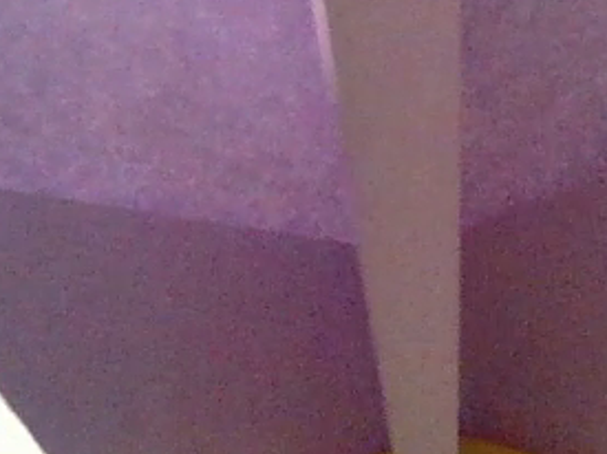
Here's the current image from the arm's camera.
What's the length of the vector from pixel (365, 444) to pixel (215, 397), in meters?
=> 0.014 meters
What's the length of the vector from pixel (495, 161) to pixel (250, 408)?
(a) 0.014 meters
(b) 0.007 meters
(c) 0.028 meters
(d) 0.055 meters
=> c
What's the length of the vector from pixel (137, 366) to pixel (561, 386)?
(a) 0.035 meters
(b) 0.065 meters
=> a
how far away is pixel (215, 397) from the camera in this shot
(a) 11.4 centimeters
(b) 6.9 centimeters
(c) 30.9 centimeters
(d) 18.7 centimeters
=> b
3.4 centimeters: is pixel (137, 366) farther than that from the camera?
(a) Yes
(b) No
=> a
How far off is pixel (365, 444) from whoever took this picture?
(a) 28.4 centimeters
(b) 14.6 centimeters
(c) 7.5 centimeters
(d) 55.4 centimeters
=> c
